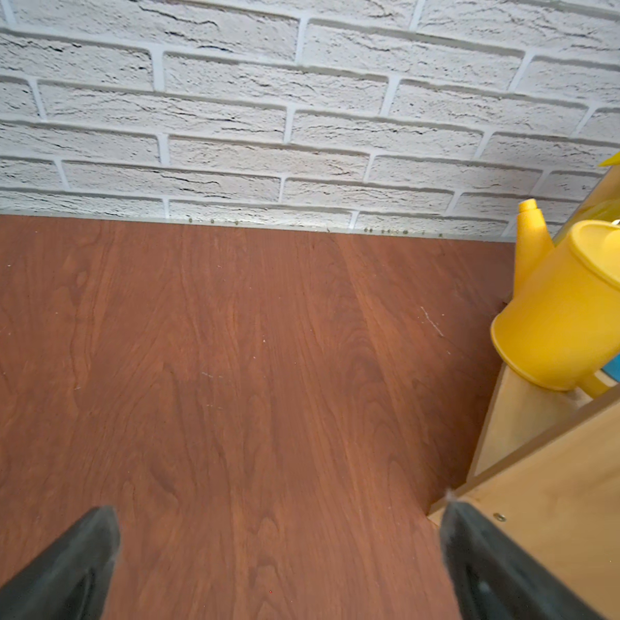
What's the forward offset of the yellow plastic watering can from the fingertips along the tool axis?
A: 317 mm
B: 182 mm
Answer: B: 182 mm
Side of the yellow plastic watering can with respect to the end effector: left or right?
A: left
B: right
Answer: B: right
